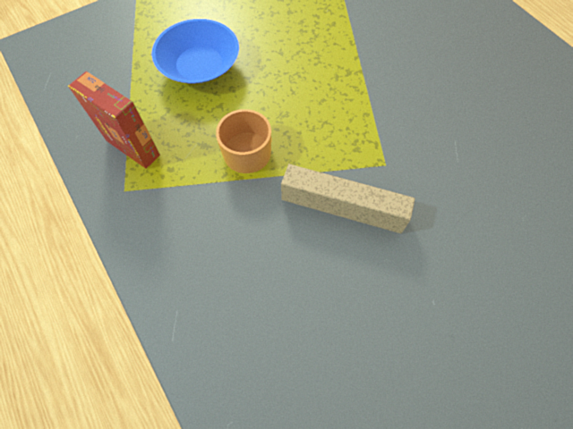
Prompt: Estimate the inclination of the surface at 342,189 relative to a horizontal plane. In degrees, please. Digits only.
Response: 0

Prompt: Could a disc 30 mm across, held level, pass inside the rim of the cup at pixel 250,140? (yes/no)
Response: yes

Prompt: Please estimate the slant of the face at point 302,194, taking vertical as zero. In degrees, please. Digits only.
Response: 1

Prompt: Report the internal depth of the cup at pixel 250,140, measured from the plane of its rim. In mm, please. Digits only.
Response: 33

